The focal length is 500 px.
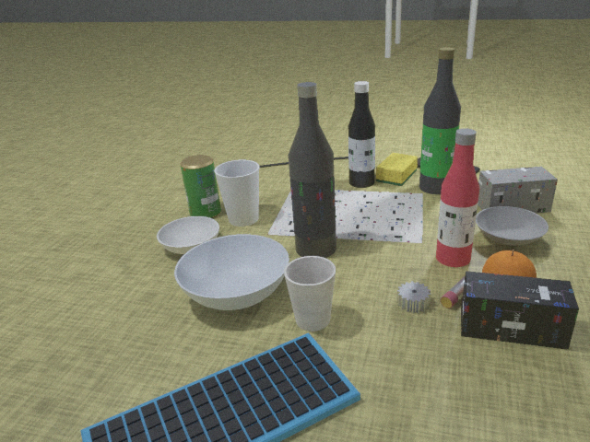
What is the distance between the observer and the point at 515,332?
2.166 ft

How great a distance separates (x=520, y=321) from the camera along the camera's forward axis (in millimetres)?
650

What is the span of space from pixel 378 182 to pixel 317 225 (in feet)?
1.14

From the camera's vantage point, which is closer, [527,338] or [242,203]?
[527,338]

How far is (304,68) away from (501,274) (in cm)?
176.8

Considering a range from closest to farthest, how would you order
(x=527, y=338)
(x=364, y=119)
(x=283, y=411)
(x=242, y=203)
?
(x=283, y=411) → (x=527, y=338) → (x=242, y=203) → (x=364, y=119)

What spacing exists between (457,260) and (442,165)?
0.29 m

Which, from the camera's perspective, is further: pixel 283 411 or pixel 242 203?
pixel 242 203

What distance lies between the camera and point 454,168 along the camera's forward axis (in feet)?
2.53

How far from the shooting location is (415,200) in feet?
3.48

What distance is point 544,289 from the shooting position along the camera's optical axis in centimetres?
65.4

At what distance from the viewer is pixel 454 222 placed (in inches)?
31.30

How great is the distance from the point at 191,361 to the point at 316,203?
1.042ft

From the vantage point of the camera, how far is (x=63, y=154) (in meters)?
1.45

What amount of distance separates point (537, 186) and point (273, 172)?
0.61 meters

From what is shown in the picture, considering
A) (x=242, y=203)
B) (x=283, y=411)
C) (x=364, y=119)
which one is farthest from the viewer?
(x=364, y=119)

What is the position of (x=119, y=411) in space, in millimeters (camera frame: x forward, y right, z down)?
(625, -215, 233)

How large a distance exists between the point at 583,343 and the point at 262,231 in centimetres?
58.3

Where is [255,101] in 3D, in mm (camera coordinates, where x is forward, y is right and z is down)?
(1820, -141, -434)

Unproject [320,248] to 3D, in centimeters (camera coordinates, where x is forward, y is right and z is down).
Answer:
(87.7, 4.5, 4.8)

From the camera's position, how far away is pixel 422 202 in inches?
41.37

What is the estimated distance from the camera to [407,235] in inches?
36.89
